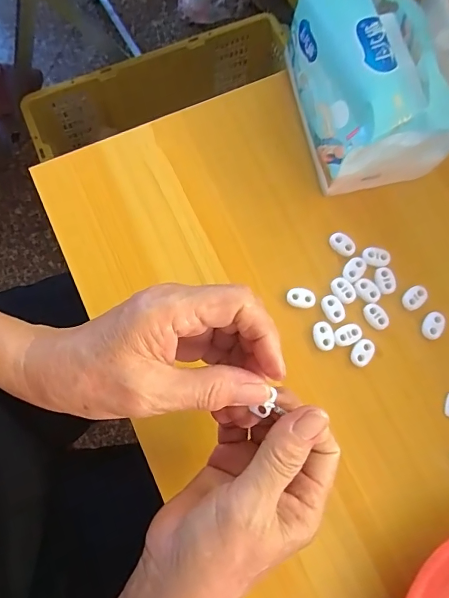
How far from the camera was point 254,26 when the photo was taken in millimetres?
727

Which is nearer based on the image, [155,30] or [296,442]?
[296,442]

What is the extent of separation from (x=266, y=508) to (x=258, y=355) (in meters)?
0.07

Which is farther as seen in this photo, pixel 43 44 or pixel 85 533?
pixel 43 44

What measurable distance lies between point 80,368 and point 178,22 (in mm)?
1033

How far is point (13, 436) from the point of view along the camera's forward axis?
378 millimetres

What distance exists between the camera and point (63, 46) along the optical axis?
95.0cm

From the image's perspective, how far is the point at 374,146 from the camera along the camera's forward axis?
29.5 cm

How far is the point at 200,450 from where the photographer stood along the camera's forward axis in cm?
27.6

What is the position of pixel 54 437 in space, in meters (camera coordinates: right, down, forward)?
(-0.171, 0.139, 0.403)

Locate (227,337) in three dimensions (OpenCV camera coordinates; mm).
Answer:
(1, 23, 243)

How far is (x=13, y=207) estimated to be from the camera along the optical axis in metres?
0.88

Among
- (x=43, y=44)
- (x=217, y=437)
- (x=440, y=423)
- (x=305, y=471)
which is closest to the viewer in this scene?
(x=305, y=471)

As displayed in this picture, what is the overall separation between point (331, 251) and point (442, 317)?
0.334 ft

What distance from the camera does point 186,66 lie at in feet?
2.38

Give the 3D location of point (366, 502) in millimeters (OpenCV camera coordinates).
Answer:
(102, 148, 301)

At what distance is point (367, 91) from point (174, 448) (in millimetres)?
282

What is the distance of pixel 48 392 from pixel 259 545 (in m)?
0.13

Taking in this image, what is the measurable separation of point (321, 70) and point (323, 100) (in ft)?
0.07

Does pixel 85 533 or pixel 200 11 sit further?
pixel 200 11

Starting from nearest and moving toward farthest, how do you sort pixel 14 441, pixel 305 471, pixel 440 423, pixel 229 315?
pixel 229 315, pixel 305 471, pixel 440 423, pixel 14 441

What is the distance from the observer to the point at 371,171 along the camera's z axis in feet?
1.07

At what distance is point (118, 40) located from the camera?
2.977 ft
